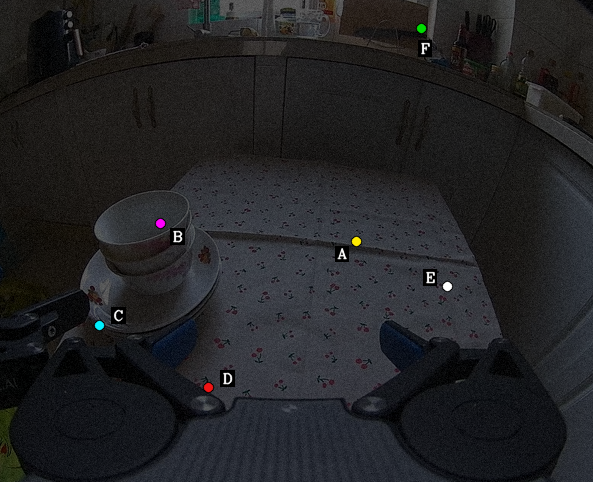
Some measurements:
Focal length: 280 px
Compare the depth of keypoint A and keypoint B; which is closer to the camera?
keypoint B

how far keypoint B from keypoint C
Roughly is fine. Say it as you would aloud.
six inches

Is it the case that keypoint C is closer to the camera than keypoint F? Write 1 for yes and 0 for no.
1

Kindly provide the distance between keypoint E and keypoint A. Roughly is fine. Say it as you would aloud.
six inches

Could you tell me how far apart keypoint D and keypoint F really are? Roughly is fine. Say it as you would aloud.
fifty-two inches

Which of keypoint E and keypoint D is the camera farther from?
keypoint E

